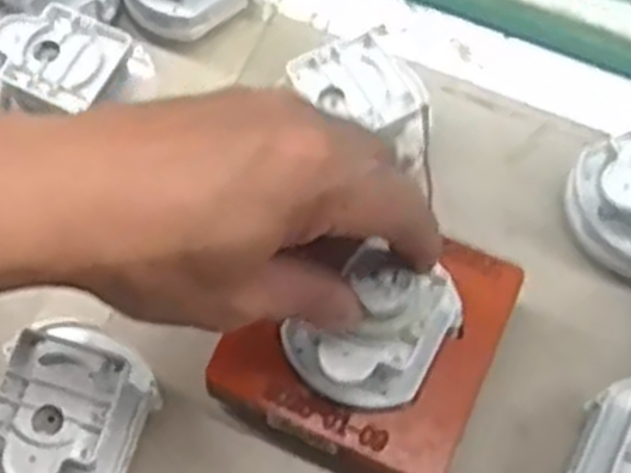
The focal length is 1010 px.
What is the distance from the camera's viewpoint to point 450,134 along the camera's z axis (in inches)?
18.81

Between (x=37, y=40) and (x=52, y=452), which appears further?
(x=37, y=40)

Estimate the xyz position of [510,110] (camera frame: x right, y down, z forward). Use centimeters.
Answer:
(9.1, -5.9, 48.9)

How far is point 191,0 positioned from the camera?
0.467m

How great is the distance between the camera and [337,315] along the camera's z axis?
1.162ft

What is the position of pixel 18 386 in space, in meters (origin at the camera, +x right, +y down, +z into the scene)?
(-0.110, 0.056, 0.363)

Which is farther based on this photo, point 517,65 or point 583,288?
point 517,65

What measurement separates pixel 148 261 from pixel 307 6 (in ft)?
0.825

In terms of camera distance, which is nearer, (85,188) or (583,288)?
(85,188)

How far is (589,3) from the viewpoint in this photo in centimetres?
100.1

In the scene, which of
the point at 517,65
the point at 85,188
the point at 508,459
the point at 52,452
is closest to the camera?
the point at 85,188

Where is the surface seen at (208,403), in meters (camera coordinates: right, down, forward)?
(-0.045, 0.070, 0.419)

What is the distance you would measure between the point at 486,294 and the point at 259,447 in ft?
0.362

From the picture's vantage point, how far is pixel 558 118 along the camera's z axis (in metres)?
0.488

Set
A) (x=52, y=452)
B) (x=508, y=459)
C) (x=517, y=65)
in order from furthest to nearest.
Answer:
(x=517, y=65) → (x=508, y=459) → (x=52, y=452)

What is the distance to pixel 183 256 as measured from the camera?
0.288m

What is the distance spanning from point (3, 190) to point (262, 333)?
148 mm

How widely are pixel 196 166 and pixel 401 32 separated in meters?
0.236

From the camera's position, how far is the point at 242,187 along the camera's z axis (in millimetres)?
291

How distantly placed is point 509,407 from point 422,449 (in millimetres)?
55

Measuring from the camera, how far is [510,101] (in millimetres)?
490

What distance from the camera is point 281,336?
39.3 centimetres

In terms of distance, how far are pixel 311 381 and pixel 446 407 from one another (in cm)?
5.3
